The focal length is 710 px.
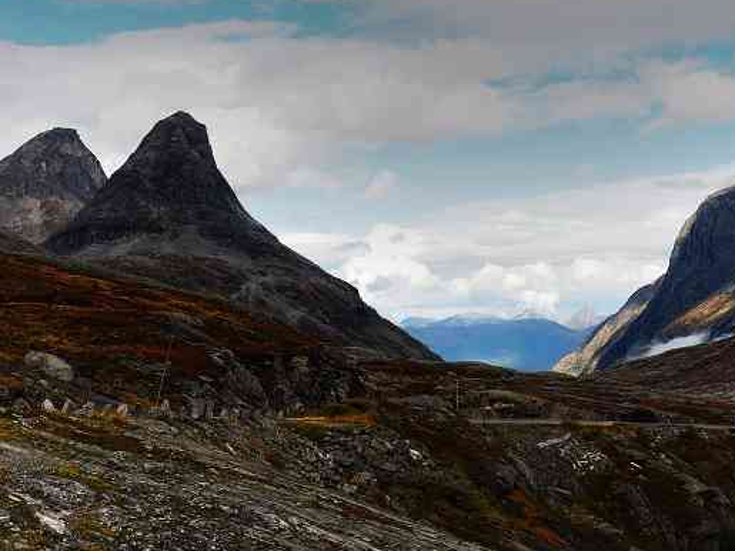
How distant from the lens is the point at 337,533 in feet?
85.1

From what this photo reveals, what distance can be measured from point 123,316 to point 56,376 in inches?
1067

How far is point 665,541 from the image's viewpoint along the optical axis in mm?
66821

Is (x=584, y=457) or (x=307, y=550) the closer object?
(x=307, y=550)

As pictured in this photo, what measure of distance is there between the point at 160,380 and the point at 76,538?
1596 inches

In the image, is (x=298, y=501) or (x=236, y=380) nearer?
(x=298, y=501)

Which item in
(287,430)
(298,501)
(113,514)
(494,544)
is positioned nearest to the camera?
(113,514)

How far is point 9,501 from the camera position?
17.8 meters

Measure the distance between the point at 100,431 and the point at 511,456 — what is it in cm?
4578

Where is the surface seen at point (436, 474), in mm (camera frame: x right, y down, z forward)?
(5361, 15524, 54994)

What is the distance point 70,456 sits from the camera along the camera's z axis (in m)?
25.6

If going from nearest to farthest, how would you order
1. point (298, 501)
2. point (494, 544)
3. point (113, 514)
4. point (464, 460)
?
point (113, 514), point (298, 501), point (494, 544), point (464, 460)

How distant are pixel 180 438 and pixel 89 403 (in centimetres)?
614

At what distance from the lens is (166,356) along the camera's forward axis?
60621 millimetres

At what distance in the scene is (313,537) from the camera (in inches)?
934

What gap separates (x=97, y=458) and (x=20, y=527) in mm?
10231

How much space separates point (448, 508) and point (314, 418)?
14.4m

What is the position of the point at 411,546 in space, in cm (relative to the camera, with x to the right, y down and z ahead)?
(179, 1083, 2831)

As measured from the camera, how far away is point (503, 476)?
62.2 meters

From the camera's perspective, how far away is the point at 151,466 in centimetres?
2779

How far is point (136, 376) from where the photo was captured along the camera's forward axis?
55311 millimetres

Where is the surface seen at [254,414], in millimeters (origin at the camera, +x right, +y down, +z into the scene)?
(-7817, 9728, 50013)
